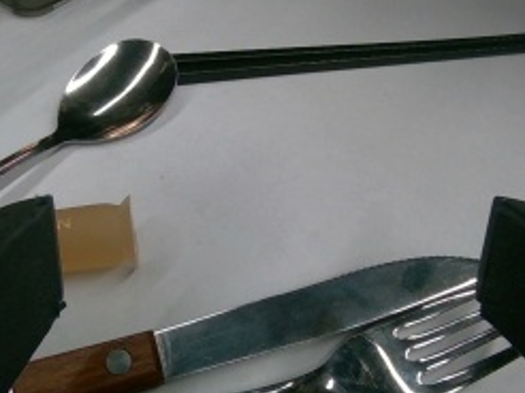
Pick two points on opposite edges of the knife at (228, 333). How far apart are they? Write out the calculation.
Real size ≈ 1.3 cm
Opposite edges: (222, 312), (237, 359)
Apparent size = √((237 − 222)² + (359 − 312)²) = 49 px
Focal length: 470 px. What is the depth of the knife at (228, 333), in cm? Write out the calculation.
Depth = focal length × real size ÷ apparent size = 470 × 1.3 ÷ 49 = 12.5 cm
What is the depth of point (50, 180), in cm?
15.3
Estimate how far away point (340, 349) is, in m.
0.122
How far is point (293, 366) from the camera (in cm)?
12.2
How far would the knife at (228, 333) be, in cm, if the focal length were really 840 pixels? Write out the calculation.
Depth = focal length × real size ÷ apparent size = 840 × 1.3 ÷ 49 = 22.3 cm
